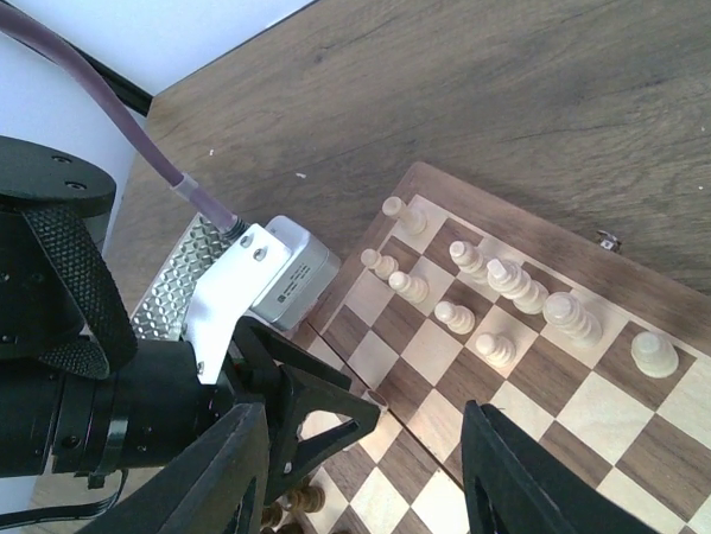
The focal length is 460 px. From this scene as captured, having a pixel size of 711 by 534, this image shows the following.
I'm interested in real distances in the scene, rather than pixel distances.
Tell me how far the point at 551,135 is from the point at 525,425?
18.6 centimetres

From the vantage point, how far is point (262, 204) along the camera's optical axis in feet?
1.549

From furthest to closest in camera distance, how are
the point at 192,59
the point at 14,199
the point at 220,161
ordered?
the point at 192,59 > the point at 220,161 > the point at 14,199

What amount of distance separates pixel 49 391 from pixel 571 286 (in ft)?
0.787

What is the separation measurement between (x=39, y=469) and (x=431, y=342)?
0.198 meters

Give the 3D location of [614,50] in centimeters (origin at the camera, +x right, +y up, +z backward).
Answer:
(16.7, 14.0, -29.6)

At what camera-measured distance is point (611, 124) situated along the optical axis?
281 millimetres

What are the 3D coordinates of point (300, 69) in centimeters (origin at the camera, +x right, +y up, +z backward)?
(-6.1, 22.0, -51.4)

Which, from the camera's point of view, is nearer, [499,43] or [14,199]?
[14,199]

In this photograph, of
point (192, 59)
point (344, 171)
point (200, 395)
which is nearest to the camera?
point (200, 395)

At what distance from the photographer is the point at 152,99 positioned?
752 millimetres

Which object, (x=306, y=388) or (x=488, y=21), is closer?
(x=306, y=388)

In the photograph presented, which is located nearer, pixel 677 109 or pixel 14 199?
pixel 14 199

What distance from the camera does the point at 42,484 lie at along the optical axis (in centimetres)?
55.7

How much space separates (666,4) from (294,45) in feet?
1.241

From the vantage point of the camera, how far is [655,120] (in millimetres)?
266

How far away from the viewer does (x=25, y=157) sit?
0.506 ft

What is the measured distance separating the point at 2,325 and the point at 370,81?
37.0 cm

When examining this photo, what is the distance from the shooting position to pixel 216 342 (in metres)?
0.200

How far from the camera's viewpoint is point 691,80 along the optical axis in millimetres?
262

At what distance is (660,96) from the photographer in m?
0.269

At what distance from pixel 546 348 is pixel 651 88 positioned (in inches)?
6.77

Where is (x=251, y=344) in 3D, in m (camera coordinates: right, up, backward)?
(-0.051, -0.038, -0.225)
